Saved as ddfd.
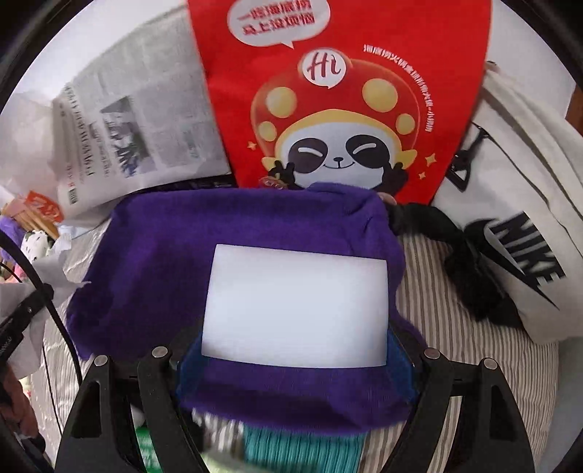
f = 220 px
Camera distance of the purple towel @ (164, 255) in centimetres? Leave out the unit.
23.1

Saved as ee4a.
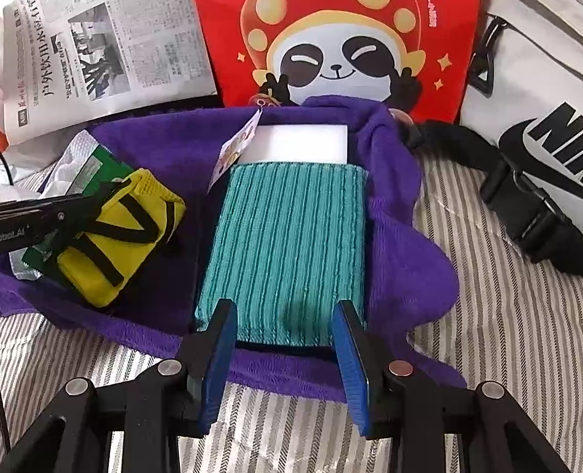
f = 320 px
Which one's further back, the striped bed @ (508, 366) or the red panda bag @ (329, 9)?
red panda bag

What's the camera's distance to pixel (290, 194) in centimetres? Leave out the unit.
18.5

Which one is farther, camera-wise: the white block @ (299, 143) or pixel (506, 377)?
white block @ (299, 143)

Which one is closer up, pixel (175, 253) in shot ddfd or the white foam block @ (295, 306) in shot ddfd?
white foam block @ (295, 306) in shot ddfd

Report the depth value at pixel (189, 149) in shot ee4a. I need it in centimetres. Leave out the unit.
28.7

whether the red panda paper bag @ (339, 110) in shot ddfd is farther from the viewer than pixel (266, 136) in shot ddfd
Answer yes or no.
no

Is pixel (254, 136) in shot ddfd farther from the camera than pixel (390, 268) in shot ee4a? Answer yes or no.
yes

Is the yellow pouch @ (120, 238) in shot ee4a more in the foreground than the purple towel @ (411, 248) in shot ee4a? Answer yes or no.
no

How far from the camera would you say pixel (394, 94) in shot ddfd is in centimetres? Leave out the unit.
13.1

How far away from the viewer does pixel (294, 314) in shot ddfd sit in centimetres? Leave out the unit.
8.9

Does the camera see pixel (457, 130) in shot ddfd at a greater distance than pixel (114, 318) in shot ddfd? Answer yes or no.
no

